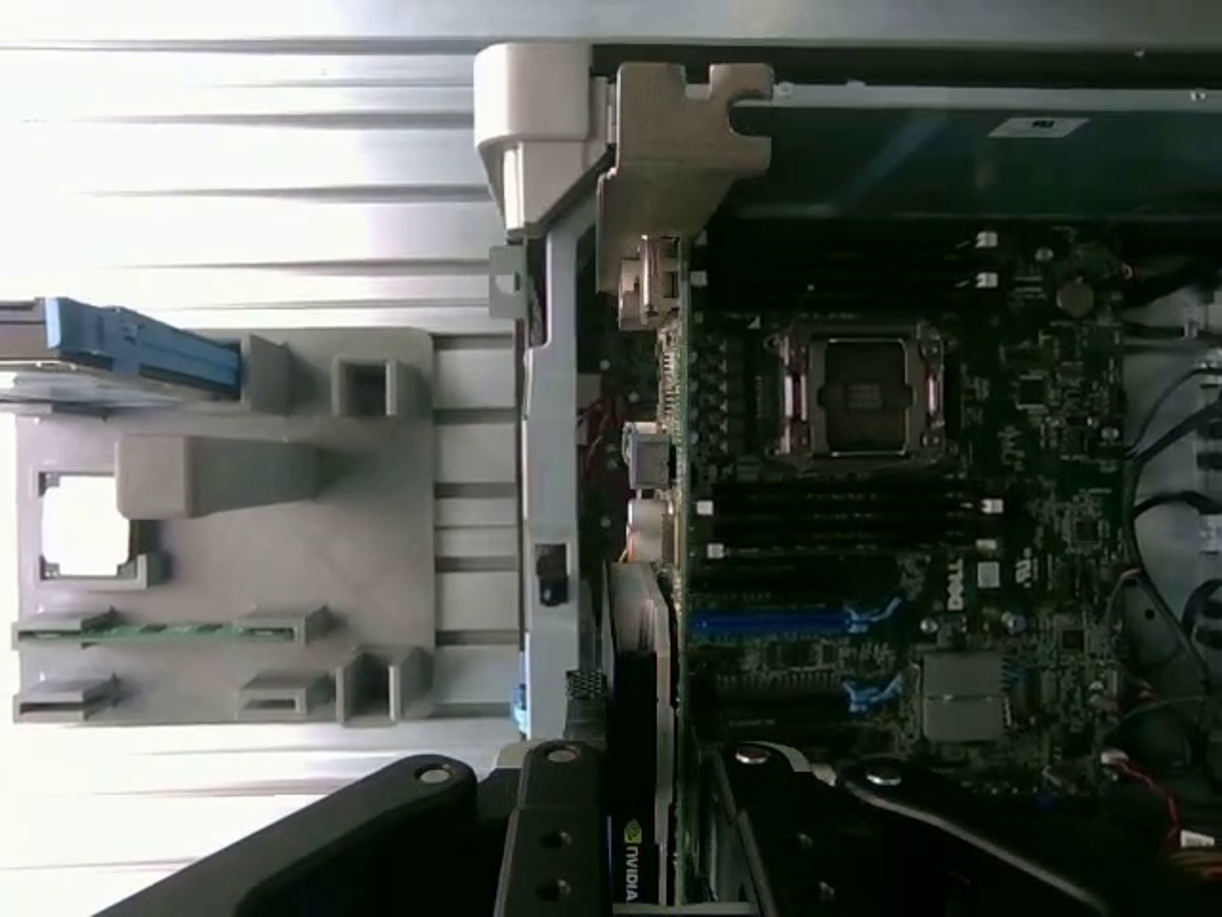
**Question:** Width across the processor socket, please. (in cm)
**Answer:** roughly 8 centimetres

